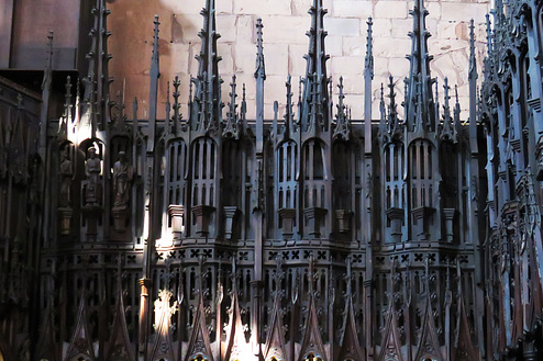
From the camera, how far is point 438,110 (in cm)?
1655

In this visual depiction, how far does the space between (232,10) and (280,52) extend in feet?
3.85

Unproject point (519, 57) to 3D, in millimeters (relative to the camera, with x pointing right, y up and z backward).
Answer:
(3057, 1518, -13852)

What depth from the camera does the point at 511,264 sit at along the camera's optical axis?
1389 centimetres

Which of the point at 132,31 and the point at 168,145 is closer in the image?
the point at 168,145

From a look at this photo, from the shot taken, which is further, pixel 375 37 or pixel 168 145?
pixel 375 37

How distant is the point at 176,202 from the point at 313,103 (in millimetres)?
2462

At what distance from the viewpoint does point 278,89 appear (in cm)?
1962

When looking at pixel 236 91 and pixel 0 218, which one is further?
pixel 236 91

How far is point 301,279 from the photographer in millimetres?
15738

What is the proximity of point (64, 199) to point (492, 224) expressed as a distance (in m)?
6.11

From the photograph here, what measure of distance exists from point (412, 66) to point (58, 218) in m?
5.69

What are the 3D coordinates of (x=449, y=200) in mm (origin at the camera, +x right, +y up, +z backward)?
(2563, -286, -16245)

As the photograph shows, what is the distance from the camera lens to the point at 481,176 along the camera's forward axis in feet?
53.4

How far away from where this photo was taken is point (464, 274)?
620 inches

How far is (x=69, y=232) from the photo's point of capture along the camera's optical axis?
642 inches

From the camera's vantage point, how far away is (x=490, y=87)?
15.6 meters

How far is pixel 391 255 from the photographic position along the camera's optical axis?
52.4ft

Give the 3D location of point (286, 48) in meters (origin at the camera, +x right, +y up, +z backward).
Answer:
(0.26, 2.34, -19.95)

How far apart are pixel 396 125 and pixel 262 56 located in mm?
2330

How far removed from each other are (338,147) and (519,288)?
424 cm
